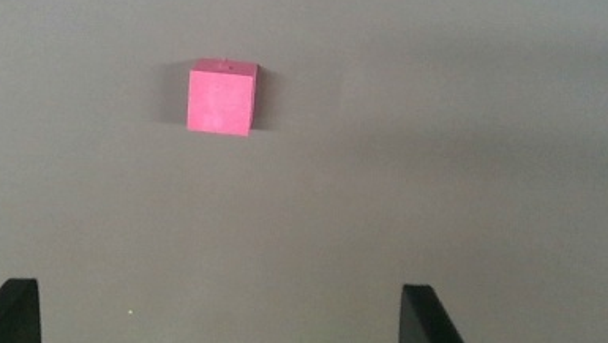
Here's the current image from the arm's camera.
How far does the arm still need to advance before the fingertips are even with the red-pink cube?
A) 41.7 cm
B) 66.4 cm
C) 26.2 cm
Answer: A
Is the red-pink cube sitting left or right of the fingertips?
A) left
B) right
Answer: A
In this wrist-cam shot, should you move up or down to point straight at the red-pink cube?
A) up
B) down
Answer: A
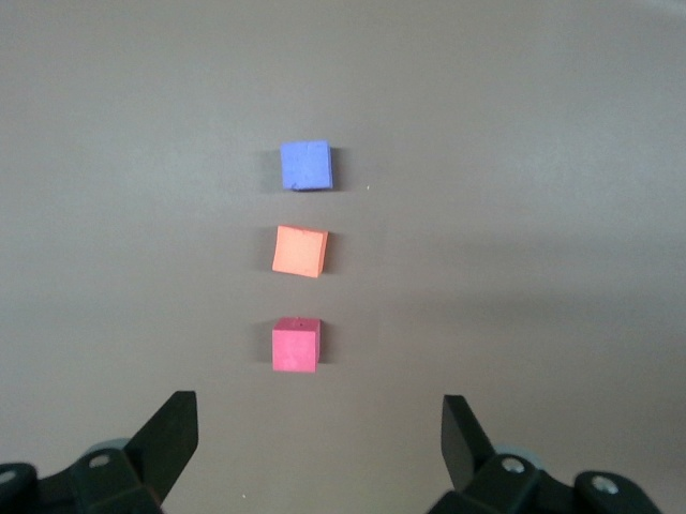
How far does the arm still need to advance before the fingertips are even with the orange block?
A) 39.3 cm
B) 20.9 cm
Answer: A
Is the orange block sitting left or right of the fingertips?
A) right
B) left
Answer: B
In this wrist-cam shot, should you move up or down to point straight at the orange block?
A) down
B) up
Answer: B
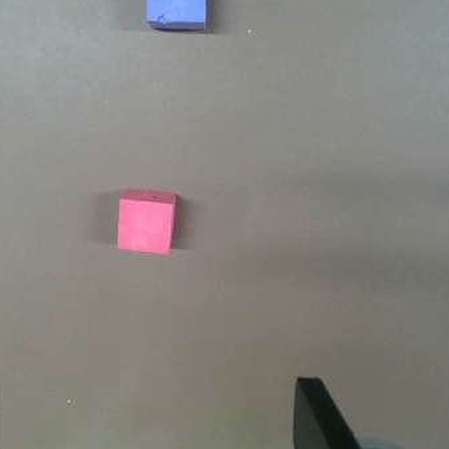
How far does the arm still need to advance before the fingertips are even with the red-pink cube?
A) 20.1 cm
B) 60.0 cm
C) 29.0 cm
D) 41.7 cm
Answer: D
In this wrist-cam shot, should you move up or down to point straight at the red-pink cube?
A) down
B) up
Answer: B
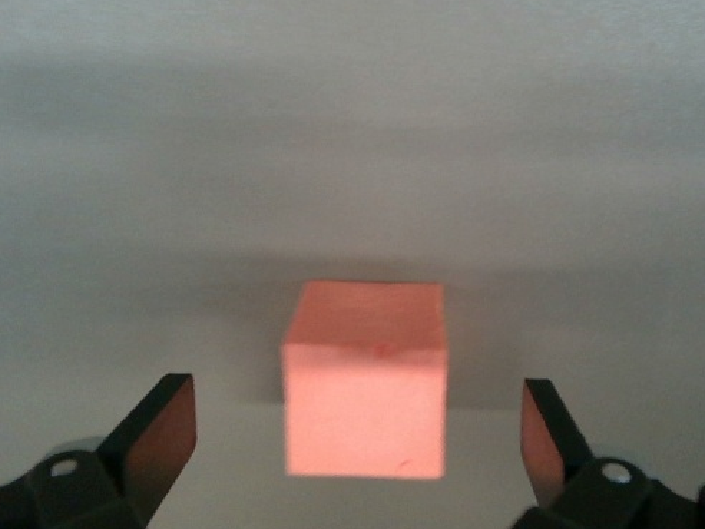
How far does the arm still need to advance before the fingertips are even with the block?
A) 29.1 cm
B) 4.2 cm
C) 15.3 cm
D) 8.0 cm
Answer: B
